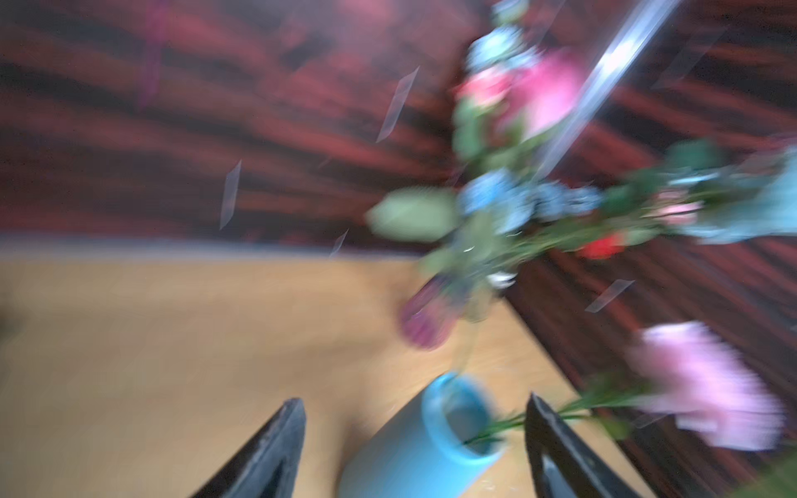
Which way would a fan aimed from the pink carnation seen at 715,395 at the blue vase seen at 416,460 push the air, right or left as seen by the camera?
=> left
Cropping away the half of the image without the pink carnation seen at 715,395, which half would be kept, right or left?
=> right
